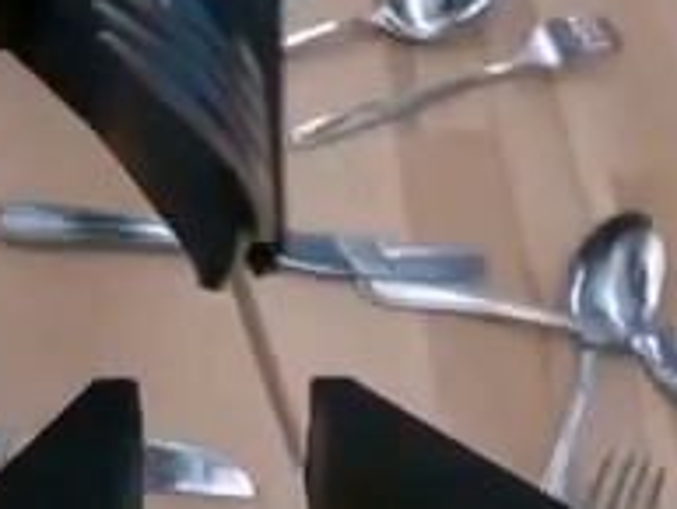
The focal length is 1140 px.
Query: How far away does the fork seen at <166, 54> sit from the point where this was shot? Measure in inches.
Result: 7.0 inches
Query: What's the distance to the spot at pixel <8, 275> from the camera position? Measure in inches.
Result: 18.9 inches
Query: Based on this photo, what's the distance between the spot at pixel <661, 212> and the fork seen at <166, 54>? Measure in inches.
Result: 16.0 inches
